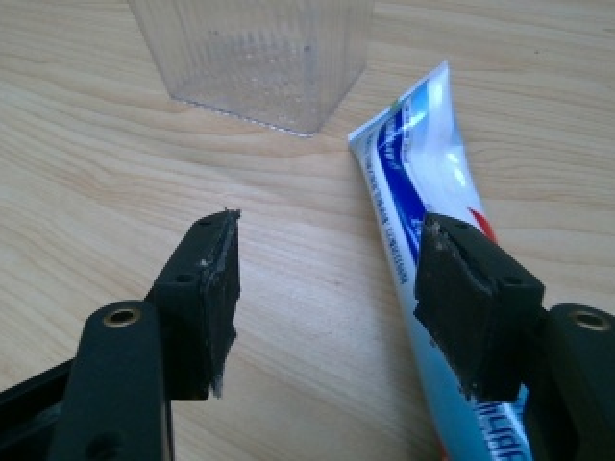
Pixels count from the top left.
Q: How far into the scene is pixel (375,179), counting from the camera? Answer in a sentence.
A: Pixel (375,179) sits about 16.0 cm away.
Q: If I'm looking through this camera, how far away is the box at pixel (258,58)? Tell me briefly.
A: Roughly 19.4 cm from the viewpoint.
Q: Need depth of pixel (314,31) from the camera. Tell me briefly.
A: 17.5 cm, roughly.
